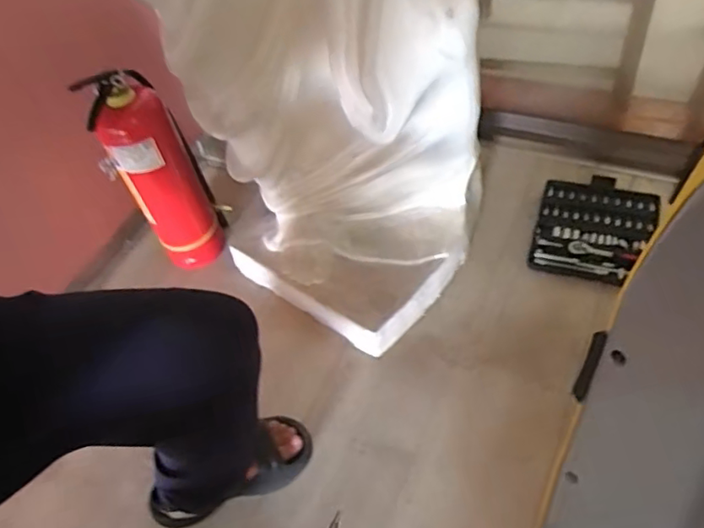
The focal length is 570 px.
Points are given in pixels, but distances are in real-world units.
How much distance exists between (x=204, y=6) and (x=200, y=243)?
0.592 m

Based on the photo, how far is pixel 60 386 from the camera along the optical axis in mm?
521

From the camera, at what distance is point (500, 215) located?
118.2cm

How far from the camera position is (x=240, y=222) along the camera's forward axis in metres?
1.293

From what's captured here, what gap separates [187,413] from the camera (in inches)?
23.48

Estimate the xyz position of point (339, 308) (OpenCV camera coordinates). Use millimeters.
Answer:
(-22, 80, 1028)

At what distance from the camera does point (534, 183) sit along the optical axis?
1229 mm

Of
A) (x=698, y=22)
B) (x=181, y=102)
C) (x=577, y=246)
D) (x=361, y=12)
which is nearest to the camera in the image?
(x=361, y=12)

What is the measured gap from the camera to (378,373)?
1.025 m

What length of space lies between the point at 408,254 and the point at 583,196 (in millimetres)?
412

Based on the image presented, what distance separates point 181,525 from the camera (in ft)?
2.961

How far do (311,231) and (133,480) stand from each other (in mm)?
529

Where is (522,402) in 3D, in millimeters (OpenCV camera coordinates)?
(279, 227, 934)

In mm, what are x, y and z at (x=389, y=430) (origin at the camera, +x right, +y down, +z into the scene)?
(63, 280, 961)

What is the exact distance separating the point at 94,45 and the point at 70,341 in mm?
735

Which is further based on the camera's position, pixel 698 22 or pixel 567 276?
pixel 698 22

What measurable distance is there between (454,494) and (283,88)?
66.2 cm

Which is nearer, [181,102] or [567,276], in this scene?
[567,276]

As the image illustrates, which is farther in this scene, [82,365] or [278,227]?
[278,227]

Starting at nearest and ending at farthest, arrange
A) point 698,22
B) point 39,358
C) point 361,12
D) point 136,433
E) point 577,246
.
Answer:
point 39,358, point 136,433, point 361,12, point 577,246, point 698,22

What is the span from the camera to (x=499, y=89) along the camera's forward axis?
1403mm

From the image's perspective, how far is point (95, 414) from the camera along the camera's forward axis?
540 mm

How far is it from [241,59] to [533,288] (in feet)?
2.153
